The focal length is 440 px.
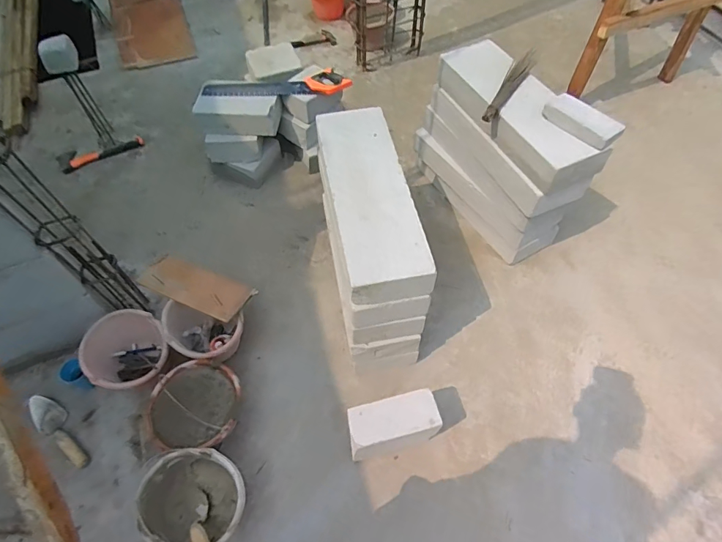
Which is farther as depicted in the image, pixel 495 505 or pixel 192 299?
pixel 192 299

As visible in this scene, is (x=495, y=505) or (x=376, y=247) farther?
(x=495, y=505)

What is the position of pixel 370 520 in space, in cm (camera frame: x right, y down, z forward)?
(2.4, 66.6, 117.4)

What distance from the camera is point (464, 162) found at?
1580 millimetres

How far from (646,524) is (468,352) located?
2.056ft

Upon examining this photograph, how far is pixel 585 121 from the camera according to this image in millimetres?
1209

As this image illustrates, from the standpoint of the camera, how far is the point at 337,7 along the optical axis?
2.50 m

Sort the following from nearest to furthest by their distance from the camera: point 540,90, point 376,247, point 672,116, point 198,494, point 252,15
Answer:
1. point 376,247
2. point 198,494
3. point 540,90
4. point 672,116
5. point 252,15

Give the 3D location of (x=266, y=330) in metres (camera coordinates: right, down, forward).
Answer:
(-0.310, 0.195, 1.439)

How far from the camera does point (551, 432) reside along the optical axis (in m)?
1.29

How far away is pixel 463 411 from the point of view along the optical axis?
1329 mm

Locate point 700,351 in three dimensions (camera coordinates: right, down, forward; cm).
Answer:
(110.1, 26.2, 142.7)

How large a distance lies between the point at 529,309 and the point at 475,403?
0.39 m

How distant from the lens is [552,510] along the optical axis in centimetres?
117.9

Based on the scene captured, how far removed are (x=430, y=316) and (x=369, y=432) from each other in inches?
18.72

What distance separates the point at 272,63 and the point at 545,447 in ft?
5.48

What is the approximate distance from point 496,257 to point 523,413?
58.9cm

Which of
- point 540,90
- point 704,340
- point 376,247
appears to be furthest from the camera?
point 704,340

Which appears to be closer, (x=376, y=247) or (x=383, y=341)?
(x=376, y=247)

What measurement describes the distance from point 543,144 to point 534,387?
723mm

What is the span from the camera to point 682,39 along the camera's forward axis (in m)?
2.20

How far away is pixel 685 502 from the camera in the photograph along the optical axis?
3.851ft

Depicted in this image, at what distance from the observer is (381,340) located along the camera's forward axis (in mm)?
1232
